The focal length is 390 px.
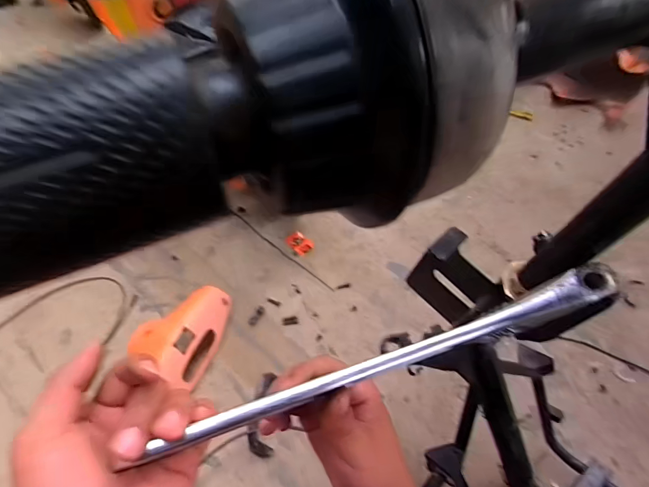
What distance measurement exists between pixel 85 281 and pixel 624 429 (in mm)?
1251

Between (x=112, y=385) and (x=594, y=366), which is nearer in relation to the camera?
(x=112, y=385)

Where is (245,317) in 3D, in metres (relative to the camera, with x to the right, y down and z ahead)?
(-0.189, 0.175, 0.907)

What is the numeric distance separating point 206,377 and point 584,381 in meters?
0.838

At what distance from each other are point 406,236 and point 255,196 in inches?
18.31

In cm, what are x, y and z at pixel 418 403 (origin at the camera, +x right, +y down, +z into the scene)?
(20.0, 34.5, 85.5)

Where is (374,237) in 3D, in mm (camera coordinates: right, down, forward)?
(139, -15, 1117)

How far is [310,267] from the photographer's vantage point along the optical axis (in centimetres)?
102.5

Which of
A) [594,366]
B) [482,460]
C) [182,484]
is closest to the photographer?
[182,484]

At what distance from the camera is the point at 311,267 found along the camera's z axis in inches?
40.39

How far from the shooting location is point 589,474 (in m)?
0.690

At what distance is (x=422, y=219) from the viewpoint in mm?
1186

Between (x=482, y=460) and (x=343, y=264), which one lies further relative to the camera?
(x=343, y=264)

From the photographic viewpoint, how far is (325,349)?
89.9 centimetres

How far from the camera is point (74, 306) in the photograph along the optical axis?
2.950ft

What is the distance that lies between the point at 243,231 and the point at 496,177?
2.818 ft

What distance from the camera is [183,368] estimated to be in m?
0.761

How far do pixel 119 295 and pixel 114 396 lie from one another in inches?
30.86

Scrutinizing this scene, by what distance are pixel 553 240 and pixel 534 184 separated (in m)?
1.069

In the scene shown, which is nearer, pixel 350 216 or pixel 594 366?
pixel 594 366

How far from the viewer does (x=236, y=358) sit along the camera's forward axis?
2.813 ft

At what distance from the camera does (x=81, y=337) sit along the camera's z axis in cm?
85.7

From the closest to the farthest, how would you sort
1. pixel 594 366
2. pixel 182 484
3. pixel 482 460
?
pixel 182 484 < pixel 482 460 < pixel 594 366
